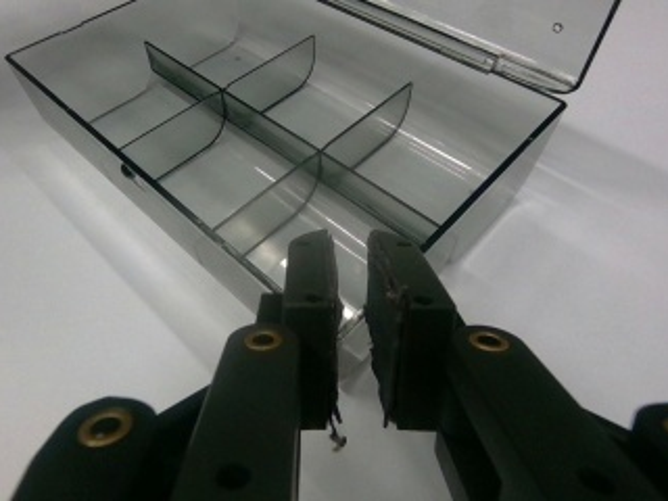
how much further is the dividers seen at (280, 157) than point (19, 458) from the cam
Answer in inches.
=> 2.7
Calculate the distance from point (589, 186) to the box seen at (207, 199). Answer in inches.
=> 6.5
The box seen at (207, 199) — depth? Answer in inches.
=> 7.5
